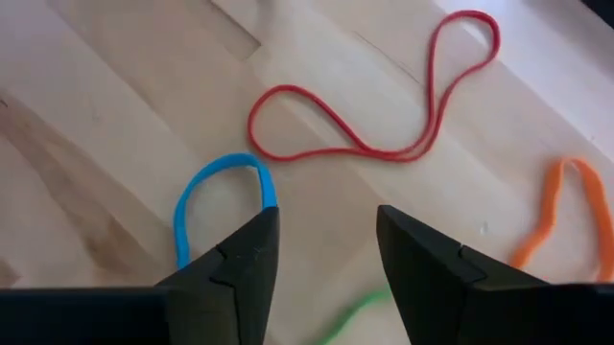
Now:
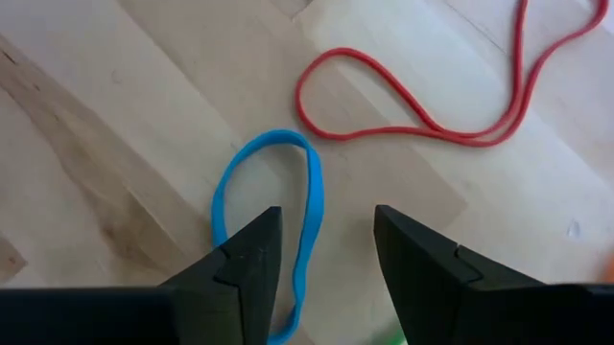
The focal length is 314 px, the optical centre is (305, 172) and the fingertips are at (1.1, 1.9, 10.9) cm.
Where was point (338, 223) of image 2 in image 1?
[292, 233]
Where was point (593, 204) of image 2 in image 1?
[496, 205]
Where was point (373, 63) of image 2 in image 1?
[312, 96]
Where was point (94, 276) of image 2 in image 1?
[81, 284]
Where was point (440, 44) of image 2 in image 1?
[367, 78]
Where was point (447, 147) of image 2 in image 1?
[376, 163]
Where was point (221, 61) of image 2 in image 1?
[184, 98]
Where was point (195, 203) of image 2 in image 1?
[164, 218]
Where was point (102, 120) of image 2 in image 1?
[83, 152]
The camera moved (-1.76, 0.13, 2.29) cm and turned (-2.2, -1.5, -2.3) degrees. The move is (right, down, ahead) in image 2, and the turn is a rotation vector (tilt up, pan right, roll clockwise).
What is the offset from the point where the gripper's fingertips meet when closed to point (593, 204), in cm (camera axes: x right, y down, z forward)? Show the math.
Same point in image 1: (496, 205)
Lens distortion: small
With the camera's turn undone = (496, 205) rotated by (2.2, 1.5, 2.3) degrees = (505, 201)
Shift in x = 505 - 593 = -88 px
Pixels from centre = 505 - 305 = 200 px
Depth = (focal length × move right - pixels from centre × move ahead) / shift = (314 × (-1.76) - 200 × 2.29) / (-88) = (-552.64 - 458) / (-88) = -1010.64 / (-88) = 11.5 cm
Right of the camera ≈ 10.7 cm
Down from the camera ≈ 1.2 cm
From the fingertips = (right, down, depth) - fingertips = (10.7, 1.2, 11.5) - (1.1, 1.9, 10.9) = (9.6, -0.7, 0.6) cm
Between the fingers? no
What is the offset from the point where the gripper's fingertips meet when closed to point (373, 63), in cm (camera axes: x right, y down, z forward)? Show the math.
Same point in image 1: (312, 96)
Lens distortion: small
With the camera's turn undone = (312, 96) rotated by (2.2, 1.5, 2.3) degrees = (324, 84)
Shift in x = 324 - 373 = -49 px
Pixels from centre = 324 - 305 = 19 px
Depth = (focal length × move right - pixels from centre × move ahead) / shift = (314 × (-1.76) - 19 × 2.29) / (-49) = (-552.64 - 43.51) / (-49) = -596.15 / (-49) = 12.2 cm
Right of the camera = (x - centre x) × depth / focal length = (373 - 305) × 12.2 / 314 = 2.6 cm
Down from the camera = (y - centre y) × depth / focal length = (63 - 172) × 12.2 / 314 = -4.2 cm
From the fingertips = (right, down, depth) - fingertips = (2.6, -4.2, 12.2) - (1.1, 1.9, 10.9) = (1.5, -6.1, 1.3) cm
Between the fingers? no
